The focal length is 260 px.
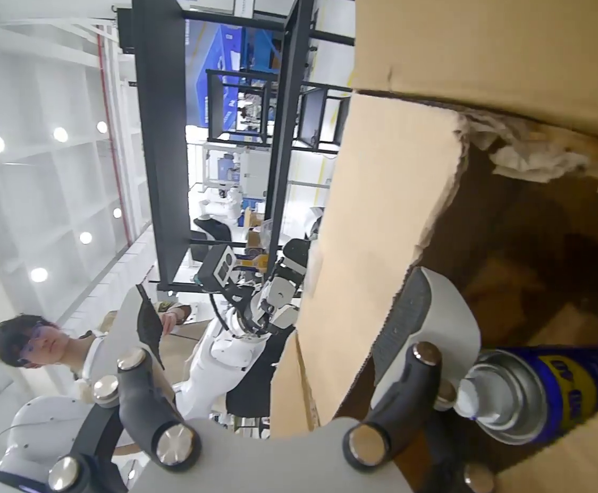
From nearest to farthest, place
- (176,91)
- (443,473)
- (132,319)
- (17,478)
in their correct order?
(443,473)
(132,319)
(17,478)
(176,91)

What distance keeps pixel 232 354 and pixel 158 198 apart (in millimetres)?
421

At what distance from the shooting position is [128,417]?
0.060 meters

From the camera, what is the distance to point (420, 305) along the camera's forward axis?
87 mm

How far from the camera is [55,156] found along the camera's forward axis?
371.1cm

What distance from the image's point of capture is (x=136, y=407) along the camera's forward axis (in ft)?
0.202

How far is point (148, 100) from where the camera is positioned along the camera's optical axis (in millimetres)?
531

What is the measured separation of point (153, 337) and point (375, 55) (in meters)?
0.169

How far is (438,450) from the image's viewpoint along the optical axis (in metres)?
0.071

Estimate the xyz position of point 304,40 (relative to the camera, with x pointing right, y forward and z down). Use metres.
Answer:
(0.011, 0.538, -0.433)

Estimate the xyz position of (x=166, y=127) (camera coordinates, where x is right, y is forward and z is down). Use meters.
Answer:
(-0.338, 0.632, -0.300)

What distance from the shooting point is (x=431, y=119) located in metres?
0.101

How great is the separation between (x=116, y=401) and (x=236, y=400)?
35.19 inches

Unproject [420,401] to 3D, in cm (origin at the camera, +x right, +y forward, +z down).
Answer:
(3.2, 6.7, 4.1)

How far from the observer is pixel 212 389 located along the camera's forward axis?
0.495 meters

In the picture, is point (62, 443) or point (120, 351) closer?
point (120, 351)

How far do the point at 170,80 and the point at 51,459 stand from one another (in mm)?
810

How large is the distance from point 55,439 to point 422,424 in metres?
0.583

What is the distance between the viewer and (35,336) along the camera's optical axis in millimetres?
859

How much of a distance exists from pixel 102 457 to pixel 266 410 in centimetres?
91.2

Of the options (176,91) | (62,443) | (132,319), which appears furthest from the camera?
(176,91)

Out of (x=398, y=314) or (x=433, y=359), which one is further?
(x=398, y=314)

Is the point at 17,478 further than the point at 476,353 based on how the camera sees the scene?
Yes
